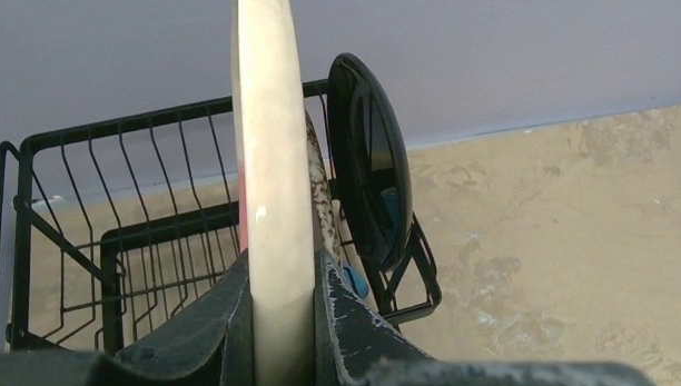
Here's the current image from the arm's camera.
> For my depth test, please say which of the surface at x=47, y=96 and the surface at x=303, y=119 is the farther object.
surface at x=47, y=96
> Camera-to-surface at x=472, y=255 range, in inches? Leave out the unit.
23.4
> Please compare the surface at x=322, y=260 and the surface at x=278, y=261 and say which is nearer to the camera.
surface at x=278, y=261
